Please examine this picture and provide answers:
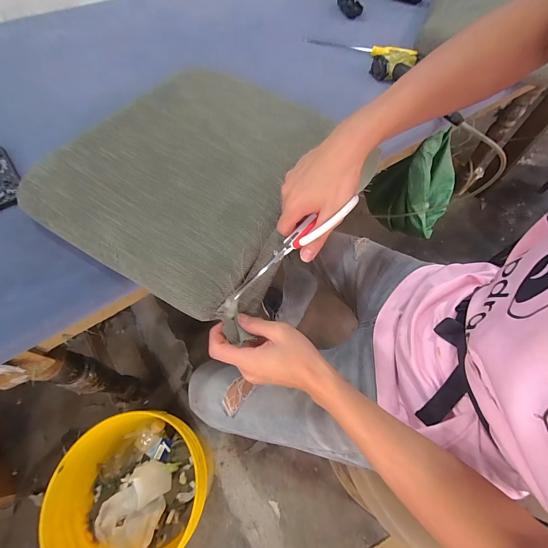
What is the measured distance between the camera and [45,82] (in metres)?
0.718

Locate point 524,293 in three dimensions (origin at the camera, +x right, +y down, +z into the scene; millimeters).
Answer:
(224, 17, 255)

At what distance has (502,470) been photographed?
32.3 centimetres

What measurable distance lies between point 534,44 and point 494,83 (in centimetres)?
4.1

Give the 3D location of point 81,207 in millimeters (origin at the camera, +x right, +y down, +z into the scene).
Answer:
(-265, -91, 394)

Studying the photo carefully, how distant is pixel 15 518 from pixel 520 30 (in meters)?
1.502

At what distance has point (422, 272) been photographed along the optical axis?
508 mm

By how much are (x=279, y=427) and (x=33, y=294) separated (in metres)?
0.408

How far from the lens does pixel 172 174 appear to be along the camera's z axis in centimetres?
43.3

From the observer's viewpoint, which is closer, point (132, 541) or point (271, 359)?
point (271, 359)

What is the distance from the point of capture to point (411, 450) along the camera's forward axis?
0.298 meters

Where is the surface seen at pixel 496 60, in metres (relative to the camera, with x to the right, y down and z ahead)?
(0.229, -0.220, 0.294)

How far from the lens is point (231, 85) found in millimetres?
560

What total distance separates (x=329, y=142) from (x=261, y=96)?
32.9cm

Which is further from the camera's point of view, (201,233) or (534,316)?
(201,233)

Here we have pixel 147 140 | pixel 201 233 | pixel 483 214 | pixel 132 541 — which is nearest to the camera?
pixel 201 233

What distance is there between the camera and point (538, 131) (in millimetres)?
1208

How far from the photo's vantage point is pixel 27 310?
38.9 cm

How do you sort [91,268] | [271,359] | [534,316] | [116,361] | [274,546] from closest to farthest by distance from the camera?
[534,316] < [271,359] < [91,268] < [274,546] < [116,361]

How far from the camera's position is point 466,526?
0.260m

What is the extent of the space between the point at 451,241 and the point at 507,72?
1253 millimetres

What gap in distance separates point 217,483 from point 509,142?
1767 millimetres
